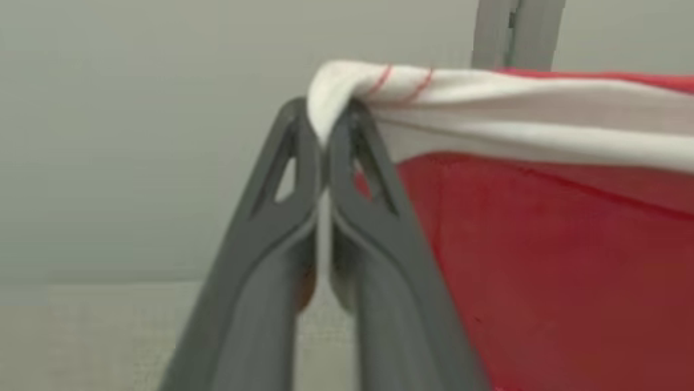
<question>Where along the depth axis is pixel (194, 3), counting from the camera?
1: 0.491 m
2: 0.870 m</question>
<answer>1</answer>
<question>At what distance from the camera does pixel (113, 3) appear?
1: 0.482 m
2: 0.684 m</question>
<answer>1</answer>
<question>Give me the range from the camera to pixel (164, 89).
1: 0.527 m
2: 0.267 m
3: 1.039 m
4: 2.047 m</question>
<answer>1</answer>
